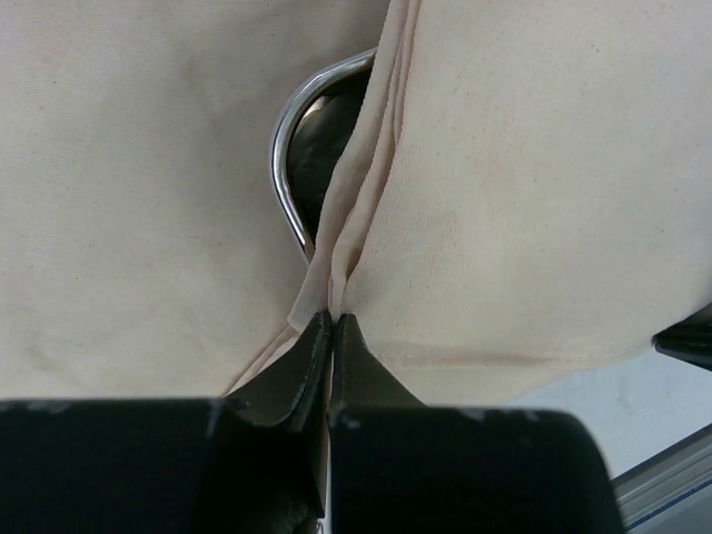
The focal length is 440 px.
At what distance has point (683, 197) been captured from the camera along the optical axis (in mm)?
176

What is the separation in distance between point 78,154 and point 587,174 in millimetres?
184

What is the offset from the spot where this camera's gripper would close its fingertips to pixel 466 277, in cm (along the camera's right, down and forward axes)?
(4.6, -1.5, 1.1)

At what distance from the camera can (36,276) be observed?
0.167 m

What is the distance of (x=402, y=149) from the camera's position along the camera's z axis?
0.431ft

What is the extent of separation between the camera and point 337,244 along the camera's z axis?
0.455 ft

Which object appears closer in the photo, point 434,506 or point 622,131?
point 434,506

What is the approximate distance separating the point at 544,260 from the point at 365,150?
91 millimetres

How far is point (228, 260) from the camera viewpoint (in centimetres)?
18.6

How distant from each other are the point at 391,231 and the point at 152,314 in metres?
0.114

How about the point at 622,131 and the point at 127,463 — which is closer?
the point at 127,463

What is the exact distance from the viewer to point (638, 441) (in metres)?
0.356

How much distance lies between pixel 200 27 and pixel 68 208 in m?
0.081

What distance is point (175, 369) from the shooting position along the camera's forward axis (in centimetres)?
20.4

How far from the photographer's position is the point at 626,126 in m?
0.155

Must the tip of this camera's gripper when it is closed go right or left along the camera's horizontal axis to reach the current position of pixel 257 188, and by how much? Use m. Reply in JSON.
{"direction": "left", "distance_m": 0.033}

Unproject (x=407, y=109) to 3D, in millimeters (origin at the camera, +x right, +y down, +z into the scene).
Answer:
(16, -47, 127)

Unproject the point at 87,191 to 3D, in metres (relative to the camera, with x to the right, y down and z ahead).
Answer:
(-0.097, -0.029, 0.158)

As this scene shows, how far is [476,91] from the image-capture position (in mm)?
133

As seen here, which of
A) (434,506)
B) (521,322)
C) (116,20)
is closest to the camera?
(434,506)

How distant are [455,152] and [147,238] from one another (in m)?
0.121

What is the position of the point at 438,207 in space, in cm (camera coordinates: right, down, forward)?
(2.8, -2.1, 14.4)

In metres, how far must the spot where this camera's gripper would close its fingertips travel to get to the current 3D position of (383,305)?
0.017

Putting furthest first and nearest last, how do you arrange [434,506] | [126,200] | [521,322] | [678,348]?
1. [678,348]
2. [521,322]
3. [126,200]
4. [434,506]

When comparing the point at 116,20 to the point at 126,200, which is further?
the point at 126,200

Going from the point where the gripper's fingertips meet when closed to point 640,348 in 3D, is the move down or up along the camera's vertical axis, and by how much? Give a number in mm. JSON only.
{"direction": "down", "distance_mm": 22}

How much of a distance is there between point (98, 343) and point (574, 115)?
0.208 m
